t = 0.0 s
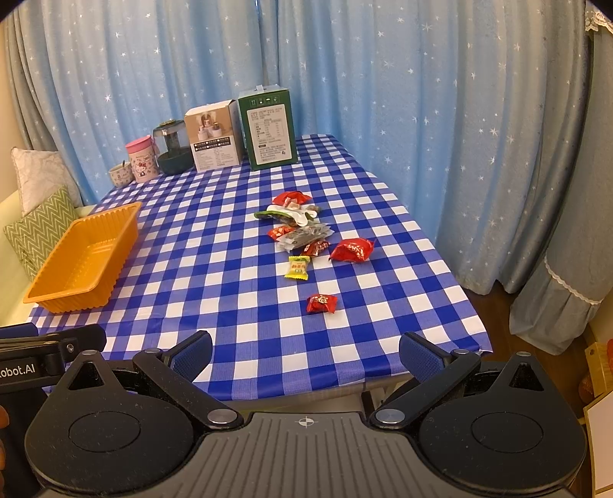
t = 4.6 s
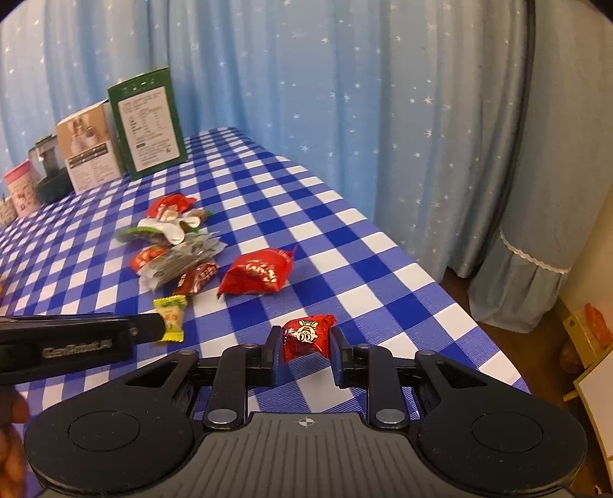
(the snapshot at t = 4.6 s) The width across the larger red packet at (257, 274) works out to 1.3 inches.
